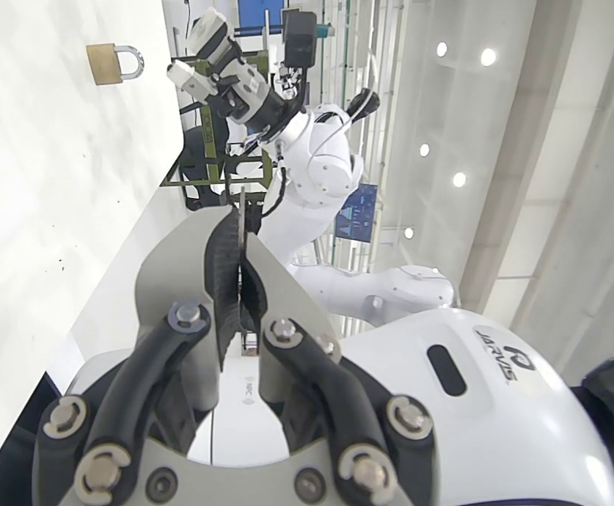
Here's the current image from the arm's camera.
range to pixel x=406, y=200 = 6.192 m
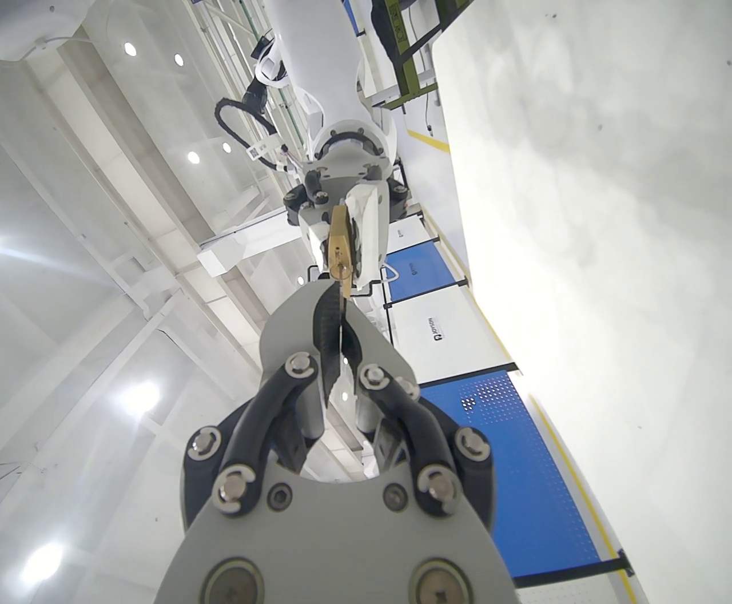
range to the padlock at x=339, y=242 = 0.139 m
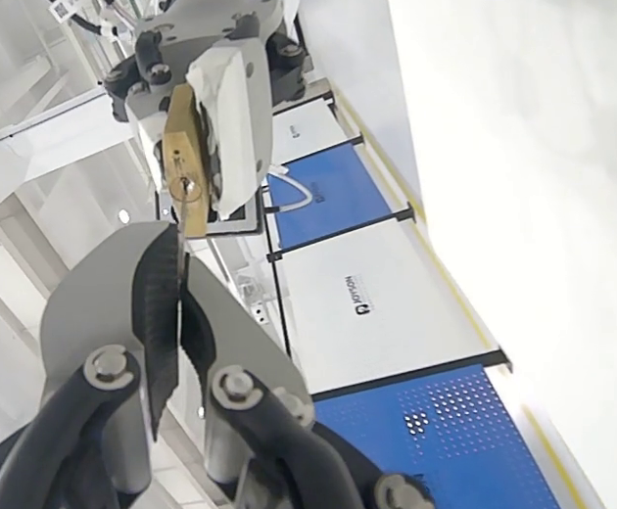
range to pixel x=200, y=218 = 0.160 m
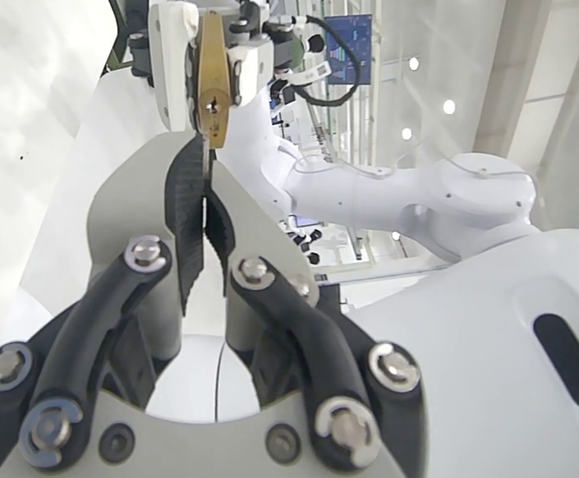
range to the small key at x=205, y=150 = 0.125 m
